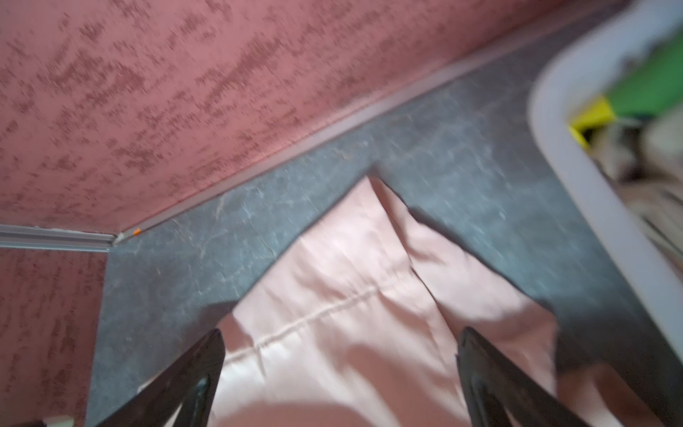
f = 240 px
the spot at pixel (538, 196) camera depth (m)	0.202
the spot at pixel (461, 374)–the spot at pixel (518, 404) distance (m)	0.031
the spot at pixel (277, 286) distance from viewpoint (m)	0.319
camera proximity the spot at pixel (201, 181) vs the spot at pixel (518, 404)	spot at pixel (518, 404)
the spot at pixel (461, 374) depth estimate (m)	0.091
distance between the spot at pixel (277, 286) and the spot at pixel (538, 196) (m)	0.296
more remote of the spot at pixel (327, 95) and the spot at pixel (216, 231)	spot at pixel (216, 231)
